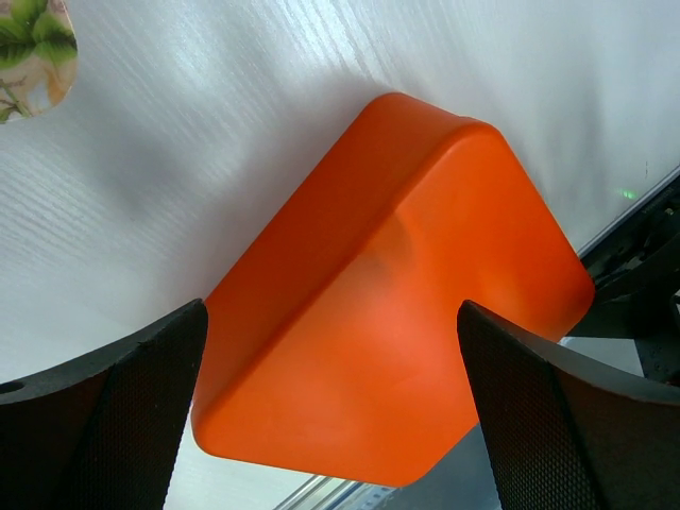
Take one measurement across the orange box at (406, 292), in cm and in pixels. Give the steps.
Actual span ≈ 17.8 cm
Opposite edges: (264, 463), (517, 160)
Apparent span = sqrt((517 - 264)^2 + (463 - 160)^2) = 395 px
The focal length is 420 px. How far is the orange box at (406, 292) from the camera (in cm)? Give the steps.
Depth = focal length * actual span / apparent span = 420 * 17.8 / 395 = 18.9 cm
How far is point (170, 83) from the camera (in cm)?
15.5
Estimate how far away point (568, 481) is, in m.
0.079
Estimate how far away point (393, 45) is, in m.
0.187
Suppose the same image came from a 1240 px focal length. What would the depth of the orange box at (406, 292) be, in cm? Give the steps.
Depth = focal length * actual span / apparent span = 1240 * 17.8 / 395 = 55.9 cm
